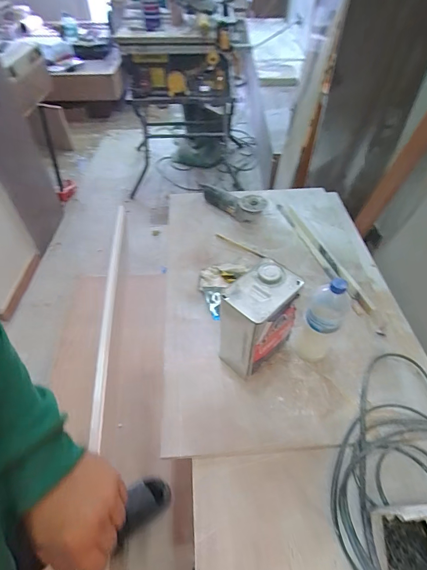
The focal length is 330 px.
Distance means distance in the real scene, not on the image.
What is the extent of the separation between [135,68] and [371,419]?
202.1 cm

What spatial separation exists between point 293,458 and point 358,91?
1.15 metres

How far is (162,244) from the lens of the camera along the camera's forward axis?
74.04 inches

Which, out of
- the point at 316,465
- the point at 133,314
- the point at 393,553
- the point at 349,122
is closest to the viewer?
the point at 393,553

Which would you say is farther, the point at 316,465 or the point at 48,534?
the point at 316,465

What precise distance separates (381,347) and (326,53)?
1010 millimetres

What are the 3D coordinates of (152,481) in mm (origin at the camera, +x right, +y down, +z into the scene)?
(-195, 629, 1065)

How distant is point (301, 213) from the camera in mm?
1191

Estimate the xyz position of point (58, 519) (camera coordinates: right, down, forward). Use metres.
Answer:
(-0.141, 0.212, 0.302)

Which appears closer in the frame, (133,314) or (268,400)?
(268,400)

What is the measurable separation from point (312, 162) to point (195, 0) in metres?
1.12

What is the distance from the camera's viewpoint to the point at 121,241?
1.96 meters

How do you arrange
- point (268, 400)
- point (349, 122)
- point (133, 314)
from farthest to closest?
1. point (133, 314)
2. point (349, 122)
3. point (268, 400)

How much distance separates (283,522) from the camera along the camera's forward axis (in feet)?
2.02

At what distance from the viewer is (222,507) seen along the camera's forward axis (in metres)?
0.63

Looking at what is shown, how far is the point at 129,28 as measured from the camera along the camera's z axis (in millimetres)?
1809

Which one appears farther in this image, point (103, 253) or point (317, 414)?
point (103, 253)

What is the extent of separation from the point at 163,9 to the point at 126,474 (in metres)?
2.26

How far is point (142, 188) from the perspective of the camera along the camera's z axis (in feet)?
7.18

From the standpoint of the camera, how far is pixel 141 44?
1659 mm

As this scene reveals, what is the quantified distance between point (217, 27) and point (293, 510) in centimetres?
200.0

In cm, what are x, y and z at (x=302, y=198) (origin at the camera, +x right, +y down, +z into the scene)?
(32.8, -31.8, 122.5)

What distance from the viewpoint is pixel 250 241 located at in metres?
1.12
